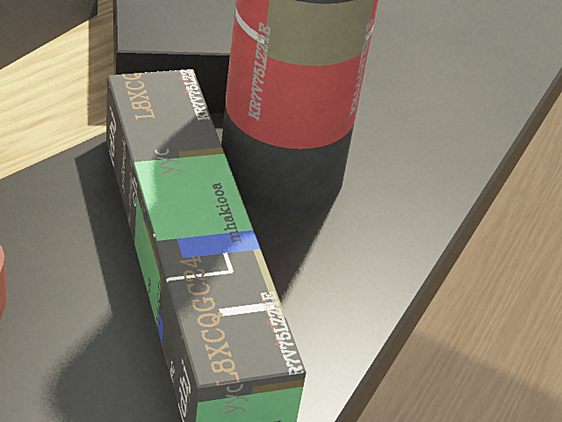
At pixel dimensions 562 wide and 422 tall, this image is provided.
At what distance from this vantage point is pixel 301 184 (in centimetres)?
54.9

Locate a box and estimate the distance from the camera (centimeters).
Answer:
(199,255), 47.9 centimeters

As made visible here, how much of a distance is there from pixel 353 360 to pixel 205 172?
101 mm

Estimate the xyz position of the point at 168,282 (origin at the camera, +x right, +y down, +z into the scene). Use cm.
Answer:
(-4.3, 2.8, 46.6)

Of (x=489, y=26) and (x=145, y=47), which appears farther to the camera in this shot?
(x=489, y=26)

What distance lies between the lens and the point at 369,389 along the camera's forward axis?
1.664ft

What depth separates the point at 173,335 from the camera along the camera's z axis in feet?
1.53

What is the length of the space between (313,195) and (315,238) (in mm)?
20

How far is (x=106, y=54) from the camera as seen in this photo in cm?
63.6

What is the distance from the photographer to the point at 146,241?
50.3cm

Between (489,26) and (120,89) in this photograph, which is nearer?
(120,89)

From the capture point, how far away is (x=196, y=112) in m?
0.55

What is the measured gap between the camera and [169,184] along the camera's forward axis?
50.8cm

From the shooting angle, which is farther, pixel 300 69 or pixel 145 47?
pixel 145 47

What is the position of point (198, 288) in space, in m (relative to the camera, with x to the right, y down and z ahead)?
(-0.032, 0.030, 0.465)

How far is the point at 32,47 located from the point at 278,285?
0.661 ft

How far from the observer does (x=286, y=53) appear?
500 mm
